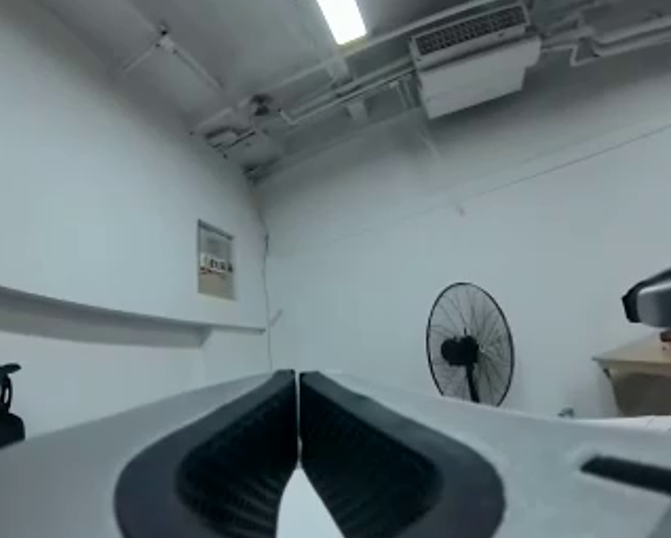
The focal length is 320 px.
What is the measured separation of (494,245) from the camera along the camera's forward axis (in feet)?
7.697

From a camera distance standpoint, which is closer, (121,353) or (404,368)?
(121,353)

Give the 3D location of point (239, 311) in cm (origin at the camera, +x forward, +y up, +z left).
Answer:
(241.0, -34.2, 73.9)

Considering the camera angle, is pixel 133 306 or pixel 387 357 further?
pixel 387 357

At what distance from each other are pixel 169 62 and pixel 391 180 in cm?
199.7

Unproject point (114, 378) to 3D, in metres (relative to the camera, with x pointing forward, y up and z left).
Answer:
(1.414, -0.615, 1.121)

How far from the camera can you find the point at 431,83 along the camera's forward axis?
2.085 meters

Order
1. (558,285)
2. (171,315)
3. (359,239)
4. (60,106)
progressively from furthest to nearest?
(359,239) → (558,285) → (171,315) → (60,106)

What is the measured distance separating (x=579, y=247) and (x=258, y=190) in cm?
288.4

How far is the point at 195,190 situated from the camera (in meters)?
2.174

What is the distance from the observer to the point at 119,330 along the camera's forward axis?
1497mm

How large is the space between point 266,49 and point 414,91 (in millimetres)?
1365

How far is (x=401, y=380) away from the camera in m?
2.383

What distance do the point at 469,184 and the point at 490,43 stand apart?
110.0 centimetres

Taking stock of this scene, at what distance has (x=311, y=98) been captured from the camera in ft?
7.652

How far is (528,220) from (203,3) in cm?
281.1

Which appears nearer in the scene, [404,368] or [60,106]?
[60,106]

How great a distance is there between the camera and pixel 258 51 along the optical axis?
196.1cm

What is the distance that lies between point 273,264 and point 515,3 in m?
2.858

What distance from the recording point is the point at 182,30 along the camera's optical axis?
1.620 meters

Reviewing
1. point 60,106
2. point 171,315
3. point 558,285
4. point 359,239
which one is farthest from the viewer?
point 359,239

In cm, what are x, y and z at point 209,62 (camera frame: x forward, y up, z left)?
(188.5, 149.9, 89.8)

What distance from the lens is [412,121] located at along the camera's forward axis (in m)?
2.700
